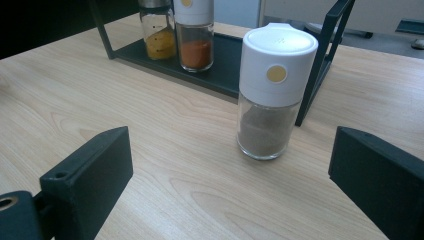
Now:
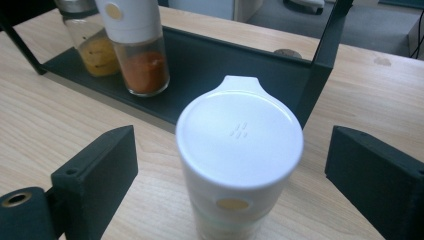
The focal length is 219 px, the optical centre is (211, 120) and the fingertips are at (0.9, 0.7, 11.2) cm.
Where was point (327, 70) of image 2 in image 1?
[335, 19]
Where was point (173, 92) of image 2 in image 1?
[215, 70]
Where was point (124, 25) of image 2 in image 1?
[191, 11]
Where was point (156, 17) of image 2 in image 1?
[212, 8]
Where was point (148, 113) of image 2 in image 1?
[195, 84]
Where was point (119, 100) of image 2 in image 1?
[172, 75]
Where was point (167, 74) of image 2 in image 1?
[212, 57]
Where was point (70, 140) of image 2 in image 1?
[137, 97]
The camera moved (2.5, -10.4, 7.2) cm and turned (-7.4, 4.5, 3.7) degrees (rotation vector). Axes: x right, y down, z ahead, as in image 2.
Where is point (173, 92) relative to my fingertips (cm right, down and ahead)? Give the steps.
Same point in image 1: (215, 70)
Lens distortion: small
With the camera's turn undone = (215, 70) rotated by (7.4, -4.5, -3.7) degrees = (193, 39)
Disparity in y = 39 - 92 = -53 px
Pixels from centre = 39 - 120 = -81 px
Depth = (focal length * move down - pixels from centre * move ahead) / disparity = (219 * (-10.4) - (-81) * 7.2) / (-53) = (-2277.6 - (-583.2)) / (-53) = -1694.4 / (-53) = 32.0 cm
Right of the camera = (x - centre x) * depth / focal length = (173 - 211) * 32.0 / 219 = -5.6 cm
Down from the camera = (y - centre y) * depth / focal length = (92 - 120) * 32.0 / 219 = -4.1 cm
Offset = (right, down, depth) - fingertips = (-5.6, -4.1, 32.0) - (0.9, 0.7, 11.2) = (-6.5, -4.8, 20.8) cm
Between the fingers? no
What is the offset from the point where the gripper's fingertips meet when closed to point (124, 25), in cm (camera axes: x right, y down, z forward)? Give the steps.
Same point in image 1: (191, 11)
Lens distortion: small
With the camera's turn undone = (191, 11) rotated by (7.4, -4.5, -3.7) degrees = (163, -26)
Disparity in y = -26 - 25 = -51 px
Pixels from centre = -26 - 120 = -146 px
Depth = (focal length * move down - pixels from centre * move ahead) / disparity = (219 * (-10.4) - (-146) * 7.2) / (-51) = (-2277.6 - (-1051.2)) / (-51) = -1226.4 / (-51) = 24.0 cm
Right of the camera = (x - centre x) * depth / focal length = (124 - 211) * 24.0 / 219 = -9.5 cm
Down from the camera = (y - centre y) * depth / focal length = (25 - 120) * 24.0 / 219 = -10.4 cm
Offset = (right, down, depth) - fingertips = (-9.5, -10.4, 24.0) - (0.9, 0.7, 11.2) = (-10.4, -11.1, 12.8) cm
Between the fingers? no
